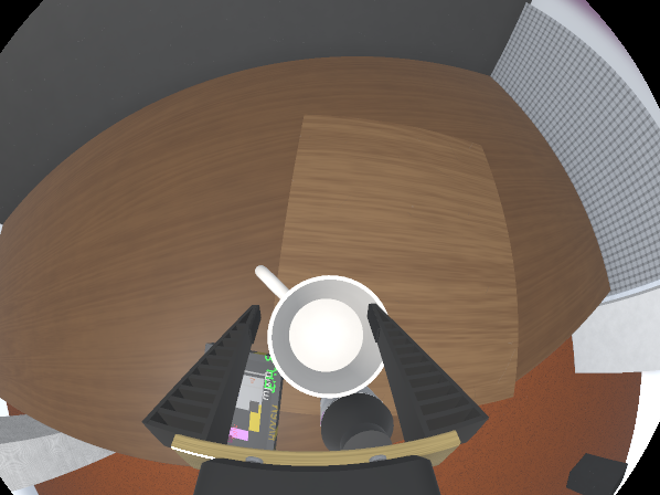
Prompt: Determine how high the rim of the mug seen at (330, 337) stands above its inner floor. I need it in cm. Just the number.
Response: 8.2

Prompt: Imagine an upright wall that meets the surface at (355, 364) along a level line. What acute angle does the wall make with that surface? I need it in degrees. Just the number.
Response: 3

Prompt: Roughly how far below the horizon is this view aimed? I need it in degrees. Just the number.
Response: 69

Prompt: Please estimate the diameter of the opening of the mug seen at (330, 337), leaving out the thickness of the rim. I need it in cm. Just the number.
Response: 7.8

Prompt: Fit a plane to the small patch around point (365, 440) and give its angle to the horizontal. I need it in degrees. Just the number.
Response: 0

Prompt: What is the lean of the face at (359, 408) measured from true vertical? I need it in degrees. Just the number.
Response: 30

